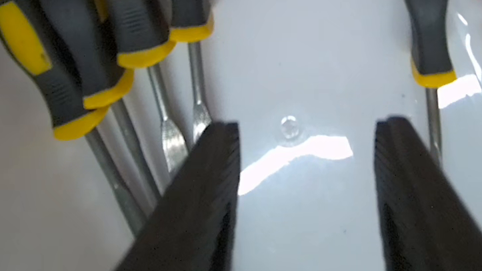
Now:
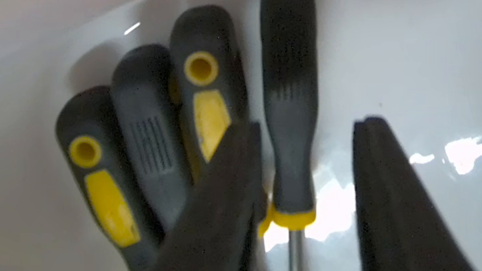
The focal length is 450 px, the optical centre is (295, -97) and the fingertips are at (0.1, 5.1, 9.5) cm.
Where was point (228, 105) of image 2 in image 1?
out of view
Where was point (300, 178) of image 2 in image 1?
out of view
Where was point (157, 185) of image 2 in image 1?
[60, 9]
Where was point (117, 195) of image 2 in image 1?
[25, 24]
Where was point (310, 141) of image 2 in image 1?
out of view
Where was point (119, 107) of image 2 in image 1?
out of view
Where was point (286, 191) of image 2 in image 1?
[179, 7]
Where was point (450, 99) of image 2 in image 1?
out of view
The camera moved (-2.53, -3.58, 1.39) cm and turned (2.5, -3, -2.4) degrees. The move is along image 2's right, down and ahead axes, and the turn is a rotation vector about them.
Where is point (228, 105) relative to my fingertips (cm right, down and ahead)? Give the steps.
Same point in image 1: out of view, so can't triangulate
Depth ≈ 11.4 cm
Right of the camera ≈ -1.7 cm
Down from the camera ≈ 4.8 cm
Offset = (right, down, depth) - fingertips = (-1.7, 4.8, 11.4) - (0.1, 5.1, 9.5) = (-1.8, -0.3, 1.9) cm
Is that point where the fingertips would close? no
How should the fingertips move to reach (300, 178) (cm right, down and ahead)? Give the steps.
Same point in image 1: out of view, so can't triangulate
Depth ≈ 11.5 cm
Right of the camera ≈ 0.1 cm
Down from the camera ≈ 6.6 cm
Offset = (right, down, depth) - fingertips = (0.1, 6.6, 11.5) - (0.1, 5.1, 9.5) = (0.0, 1.5, 2.0) cm
Is that point where the fingertips would close? no
